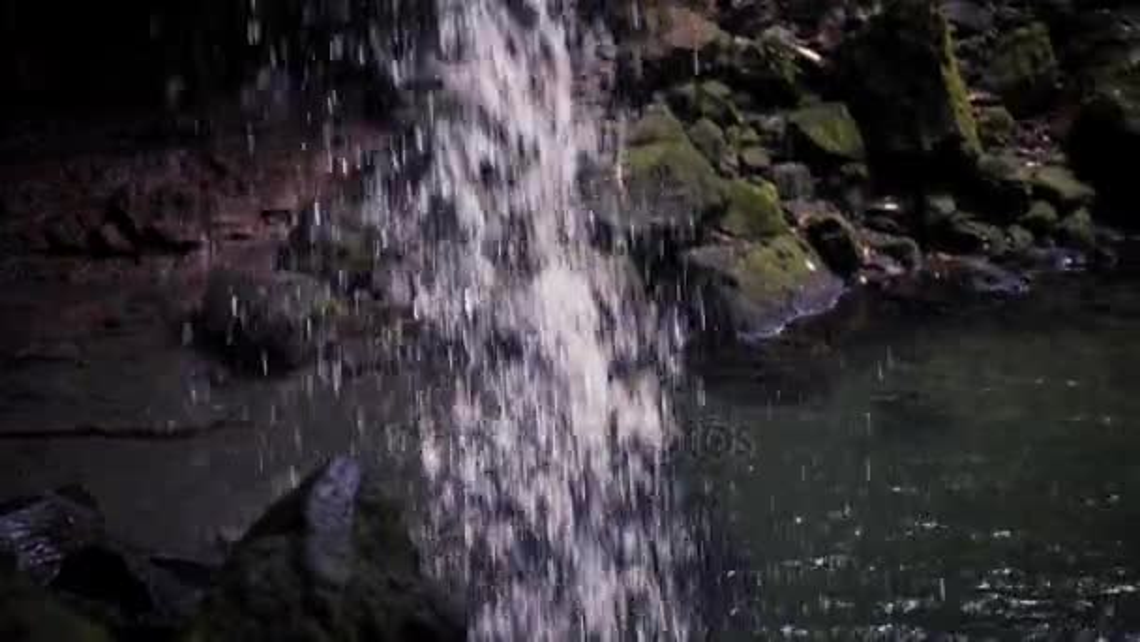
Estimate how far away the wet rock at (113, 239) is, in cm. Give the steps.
Edges: (90, 244), (135, 244)
Physical size ≈ 35.7 cm
Size in pixels = 135 − 90 = 45 px
Focal length ≈ 1150 px
Distance from the camera = focal length × physical size ÷ size in pixels = 1150 × 35.7 ÷ 45 = 912.3 cm
